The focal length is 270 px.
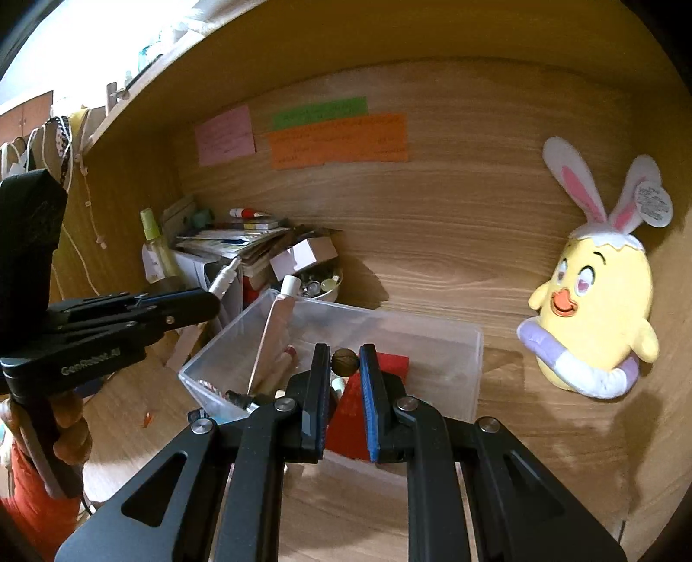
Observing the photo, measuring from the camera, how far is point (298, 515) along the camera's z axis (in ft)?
0.541

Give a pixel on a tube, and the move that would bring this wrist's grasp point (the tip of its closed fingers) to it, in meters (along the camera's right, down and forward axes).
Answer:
[274,333], offset (-0.076, 0.016, 0.164)

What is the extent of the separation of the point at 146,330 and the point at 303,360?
0.241m

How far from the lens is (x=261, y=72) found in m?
0.223

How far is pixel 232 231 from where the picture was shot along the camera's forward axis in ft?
1.203

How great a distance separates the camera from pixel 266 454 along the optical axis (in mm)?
54

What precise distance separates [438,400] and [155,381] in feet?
1.265

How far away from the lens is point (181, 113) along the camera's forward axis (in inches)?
12.13

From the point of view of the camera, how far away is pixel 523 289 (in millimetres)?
314

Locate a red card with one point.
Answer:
(389, 368)

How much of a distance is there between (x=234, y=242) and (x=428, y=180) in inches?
10.66

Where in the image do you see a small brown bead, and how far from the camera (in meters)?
[344, 362], 0.115 meters

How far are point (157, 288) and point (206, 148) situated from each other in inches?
11.07

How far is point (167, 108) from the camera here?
0.853 ft

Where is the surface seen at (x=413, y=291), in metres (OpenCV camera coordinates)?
(0.110, 0.005, 0.394)

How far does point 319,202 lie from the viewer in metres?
0.384

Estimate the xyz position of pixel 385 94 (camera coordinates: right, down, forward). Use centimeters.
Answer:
(5.4, -23.9, 26.4)

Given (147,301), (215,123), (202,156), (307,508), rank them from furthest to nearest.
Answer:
(202,156)
(215,123)
(307,508)
(147,301)

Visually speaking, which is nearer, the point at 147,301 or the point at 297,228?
the point at 147,301
